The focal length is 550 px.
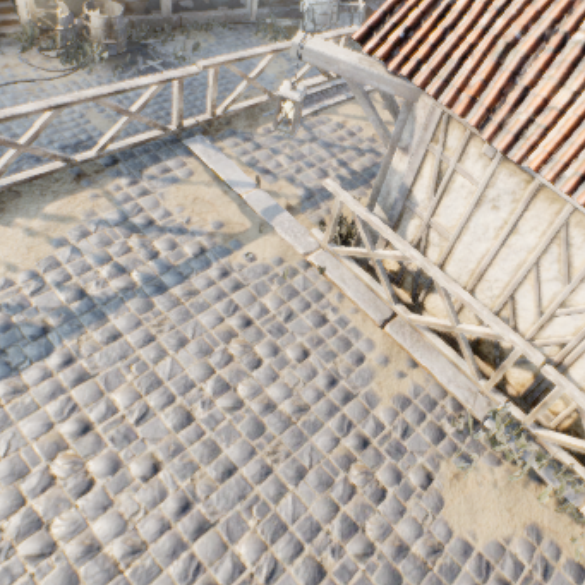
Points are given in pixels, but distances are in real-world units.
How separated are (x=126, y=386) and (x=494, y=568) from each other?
426cm

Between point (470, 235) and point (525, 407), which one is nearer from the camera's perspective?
point (470, 235)

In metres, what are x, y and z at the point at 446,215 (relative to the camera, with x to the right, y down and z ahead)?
(1.83, -0.91, 6.17)

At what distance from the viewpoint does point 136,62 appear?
15336 mm

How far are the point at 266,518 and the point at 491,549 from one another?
235 centimetres

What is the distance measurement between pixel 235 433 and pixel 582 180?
14.3ft

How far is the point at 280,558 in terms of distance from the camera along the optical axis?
217 inches

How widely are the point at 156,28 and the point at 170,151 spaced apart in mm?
9681

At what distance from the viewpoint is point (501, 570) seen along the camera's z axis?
18.5ft

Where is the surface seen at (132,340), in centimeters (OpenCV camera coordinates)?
(-171, 49, 664)

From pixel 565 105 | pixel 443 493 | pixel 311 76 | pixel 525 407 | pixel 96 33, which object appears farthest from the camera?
pixel 311 76

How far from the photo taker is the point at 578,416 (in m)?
6.15

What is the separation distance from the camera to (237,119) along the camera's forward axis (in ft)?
30.6

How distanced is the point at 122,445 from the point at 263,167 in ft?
15.0

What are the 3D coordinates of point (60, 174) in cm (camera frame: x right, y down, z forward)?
(-304, -165, 798)

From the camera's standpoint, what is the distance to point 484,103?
5.09 m

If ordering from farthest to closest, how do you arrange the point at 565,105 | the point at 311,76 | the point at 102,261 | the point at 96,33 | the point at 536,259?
the point at 311,76
the point at 96,33
the point at 102,261
the point at 536,259
the point at 565,105

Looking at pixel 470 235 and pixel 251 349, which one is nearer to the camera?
pixel 470 235

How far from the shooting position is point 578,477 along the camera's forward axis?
20.2 feet

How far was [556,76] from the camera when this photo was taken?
483 centimetres

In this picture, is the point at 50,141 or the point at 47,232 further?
the point at 50,141

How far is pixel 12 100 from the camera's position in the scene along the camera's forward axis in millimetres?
13619

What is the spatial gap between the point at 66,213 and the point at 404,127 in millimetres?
4466
